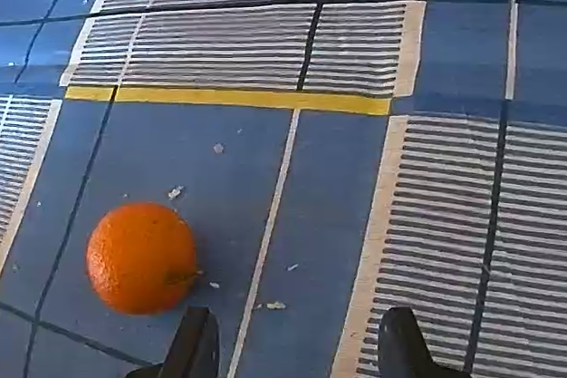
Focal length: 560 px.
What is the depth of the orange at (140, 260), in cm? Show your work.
Real span ≈ 3.7 cm
Opposite edges: (133, 203), (148, 313)
Span in pixels = √((148 - 133)² + (313 - 203)²) = 111 px
Depth = focal length × real span / span in pixels = 560 × 3.7 / 111 = 18.7 cm
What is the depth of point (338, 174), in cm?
19.2
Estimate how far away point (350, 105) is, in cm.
20.0
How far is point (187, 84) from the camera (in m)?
0.232
